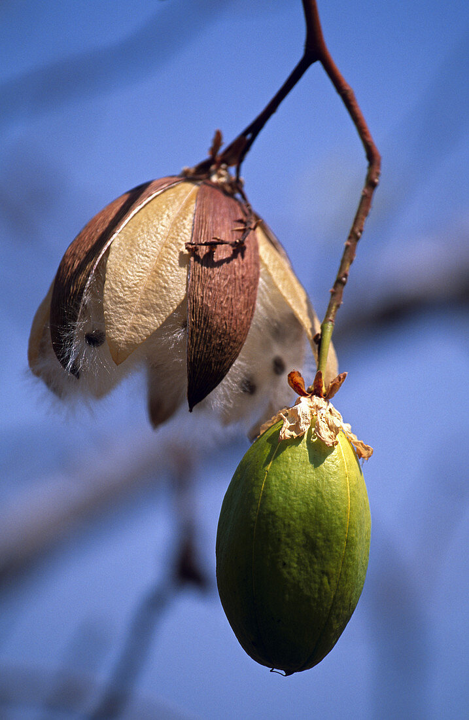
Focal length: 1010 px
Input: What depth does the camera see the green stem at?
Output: The green stem appears at a camera distance of 30.1 centimetres.
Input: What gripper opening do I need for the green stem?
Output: The breadth of the green stem is about 0.3 centimetres.
